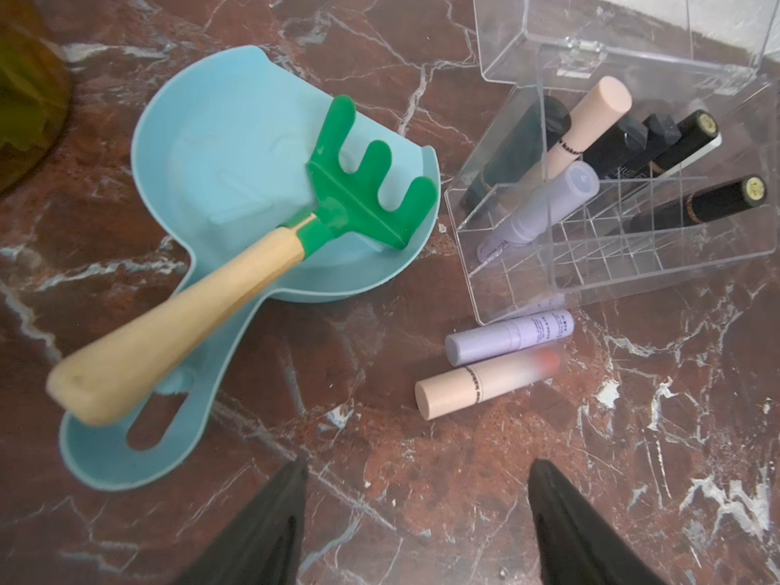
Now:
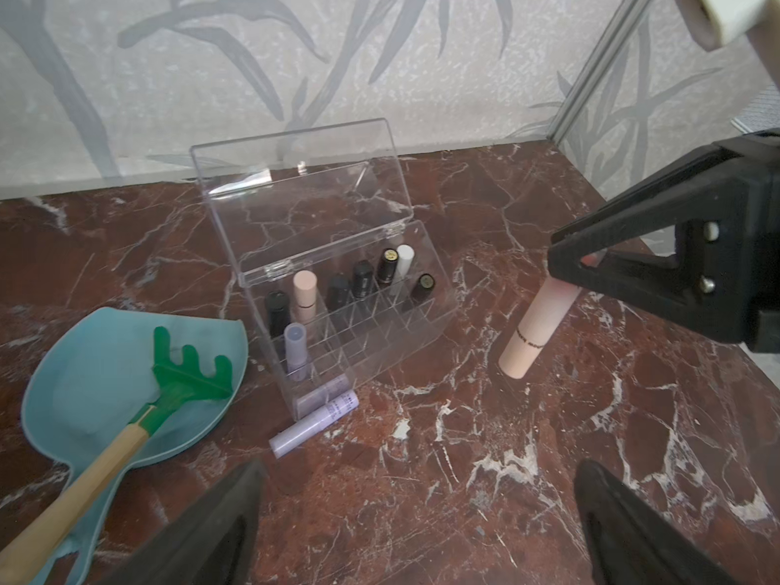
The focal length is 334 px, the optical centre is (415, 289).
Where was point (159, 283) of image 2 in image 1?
[327, 51]
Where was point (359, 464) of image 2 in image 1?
[550, 419]
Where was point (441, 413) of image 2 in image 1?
[659, 392]
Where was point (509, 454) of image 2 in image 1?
[736, 485]
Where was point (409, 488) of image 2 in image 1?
[609, 480]
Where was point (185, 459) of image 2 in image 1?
[332, 313]
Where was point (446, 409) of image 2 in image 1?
[666, 390]
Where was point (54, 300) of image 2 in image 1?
[190, 14]
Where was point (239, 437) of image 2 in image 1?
[404, 314]
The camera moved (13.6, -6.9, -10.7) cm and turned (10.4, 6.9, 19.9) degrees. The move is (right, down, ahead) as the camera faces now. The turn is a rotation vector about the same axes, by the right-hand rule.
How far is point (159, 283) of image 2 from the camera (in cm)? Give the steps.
Match in image 1: (327, 51)
Lens distortion: small, but non-square pixels can throw off triangulation
Depth ≈ 34.2 cm
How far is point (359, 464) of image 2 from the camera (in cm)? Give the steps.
Match in image 1: (550, 419)
Lens distortion: small, but non-square pixels can throw off triangulation
Depth ≈ 30.3 cm
